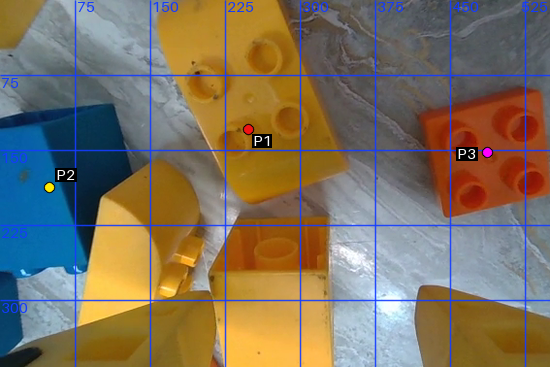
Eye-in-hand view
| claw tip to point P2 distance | 73 millimetres |
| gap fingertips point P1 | 48 millimetres |
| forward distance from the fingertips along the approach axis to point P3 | 28 millimetres |
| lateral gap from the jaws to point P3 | 48 millimetres right |
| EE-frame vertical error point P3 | 30 millimetres up |
